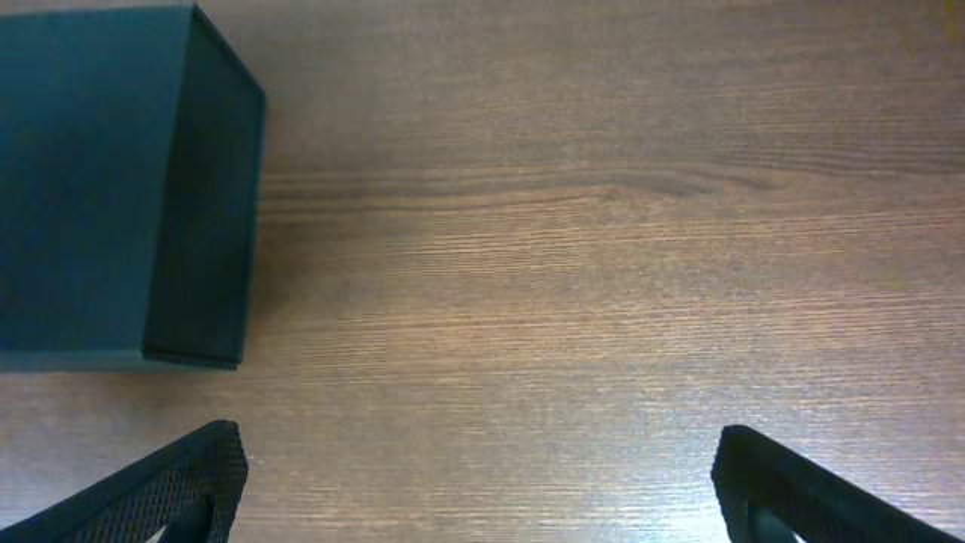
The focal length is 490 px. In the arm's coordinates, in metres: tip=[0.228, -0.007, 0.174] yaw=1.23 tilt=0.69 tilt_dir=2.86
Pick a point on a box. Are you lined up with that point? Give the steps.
Box: pixel (131, 97)
Where the gripper would land, going straight down: (494, 418)
Error right in the image ≈ -0.177 m
Error up in the image ≈ 0.154 m
Image right, in the arm's axes = (cos(yaw), sin(yaw)) = (cos(1.23), sin(1.23)) = (0.334, 0.942)
Image up, in the arm's axes = (-sin(yaw), cos(yaw)) = (-0.942, 0.334)
Move = error right × image right + error up × image up = -0.177 × (0.334, 0.942) + 0.154 × (-0.942, 0.334) = (-0.204, -0.115) m
New position = tip + move = (0.228, -0.007) + (-0.204, -0.115) = (0.024, -0.122) m
Length of the move = √((-0.204)² + (-0.115)²) = 0.234 m
Lined up (within 0.02 m)? 0.234 ≥ 0.02, so no
